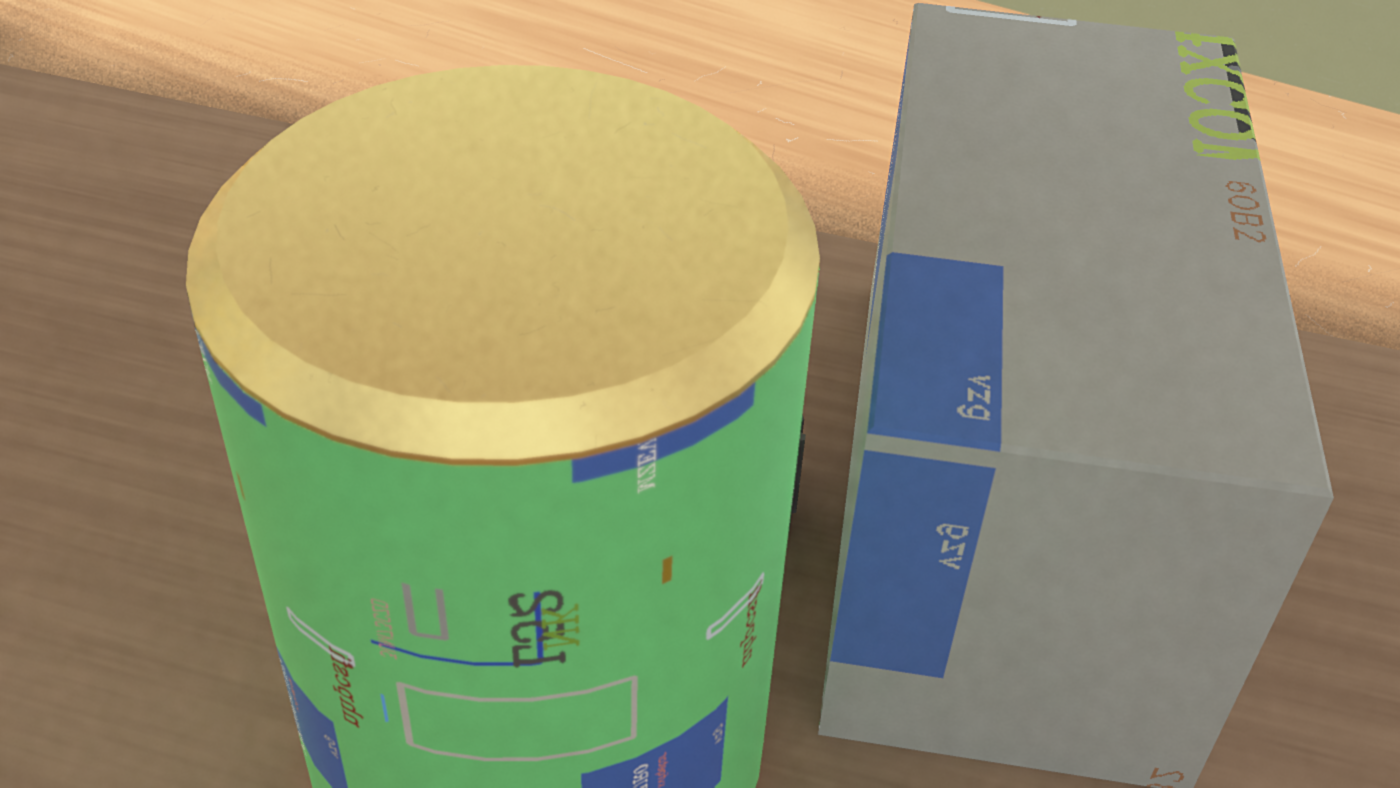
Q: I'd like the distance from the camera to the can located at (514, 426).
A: around 14.8 centimetres
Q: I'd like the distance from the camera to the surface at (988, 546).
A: around 21.2 centimetres
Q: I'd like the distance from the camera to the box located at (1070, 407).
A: around 20.5 centimetres
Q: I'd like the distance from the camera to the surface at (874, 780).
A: around 24.5 centimetres
